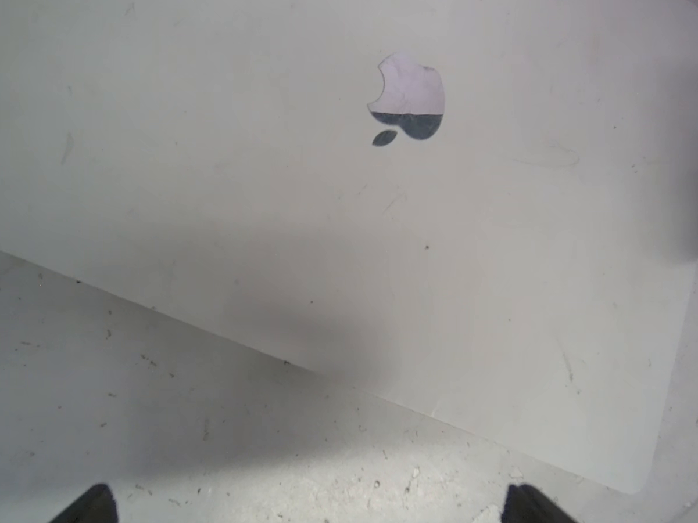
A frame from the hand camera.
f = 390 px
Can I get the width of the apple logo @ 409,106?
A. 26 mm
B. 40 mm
A
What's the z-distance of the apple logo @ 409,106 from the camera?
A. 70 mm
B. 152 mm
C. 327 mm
B
